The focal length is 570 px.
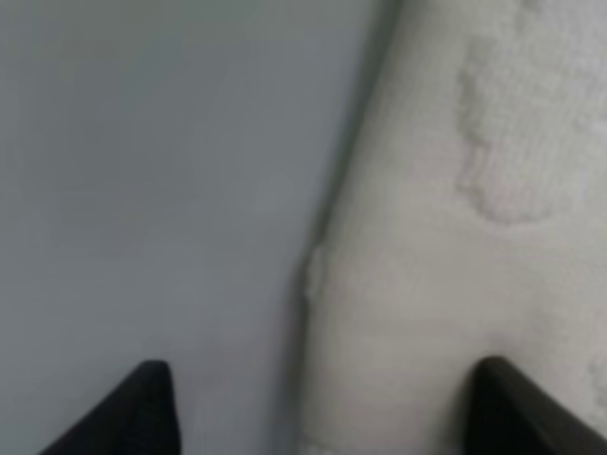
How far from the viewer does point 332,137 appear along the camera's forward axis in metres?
0.10

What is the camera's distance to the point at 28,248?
10.8 centimetres

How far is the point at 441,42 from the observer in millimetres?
95

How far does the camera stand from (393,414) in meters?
0.11

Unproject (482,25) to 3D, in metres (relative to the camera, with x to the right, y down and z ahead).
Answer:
(0.029, -0.034, 0.094)

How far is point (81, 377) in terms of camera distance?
0.12m

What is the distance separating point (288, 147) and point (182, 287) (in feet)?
0.11

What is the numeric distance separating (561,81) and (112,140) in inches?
3.08

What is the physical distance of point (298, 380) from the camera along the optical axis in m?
0.12

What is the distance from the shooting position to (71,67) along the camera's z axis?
100mm

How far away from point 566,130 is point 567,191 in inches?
0.42

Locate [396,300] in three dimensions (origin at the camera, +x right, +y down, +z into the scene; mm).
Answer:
(17, 12, 103)

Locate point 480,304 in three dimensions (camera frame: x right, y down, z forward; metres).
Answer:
(0.032, 0.013, 0.105)

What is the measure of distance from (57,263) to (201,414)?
0.04 meters

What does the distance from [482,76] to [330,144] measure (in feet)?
0.09

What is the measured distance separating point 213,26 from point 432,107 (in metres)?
0.04

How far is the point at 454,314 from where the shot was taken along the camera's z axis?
0.10m

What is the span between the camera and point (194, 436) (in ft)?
0.39
